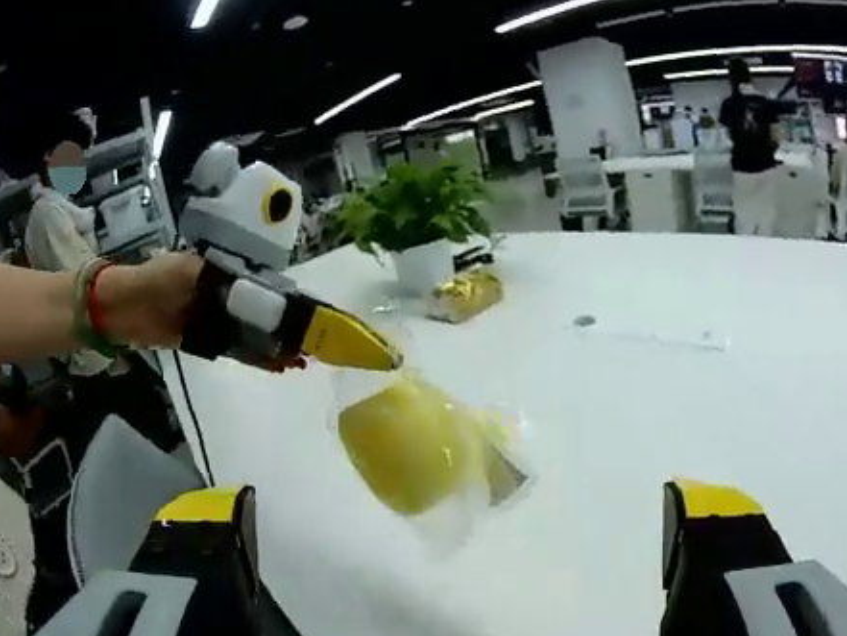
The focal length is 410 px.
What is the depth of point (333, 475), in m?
0.45
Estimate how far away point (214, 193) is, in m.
0.23
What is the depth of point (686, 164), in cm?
276.6
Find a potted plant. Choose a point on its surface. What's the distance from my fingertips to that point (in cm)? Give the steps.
Where the fingertips would meet: pixel (491, 478), depth ≈ 12.8 cm
Potted plant: pixel (419, 212), depth ≈ 89.4 cm
Forward = object depth - fingertip depth = 89.4 - 12.8 = 76.6 cm
Right of the fingertips ≈ -9.8 cm
Down from the fingertips ≈ -28.2 cm
Total distance = √(forward² + right² + down²) = √(76.6² + (-9.8)² + (-28.2)²) = 82.2 cm
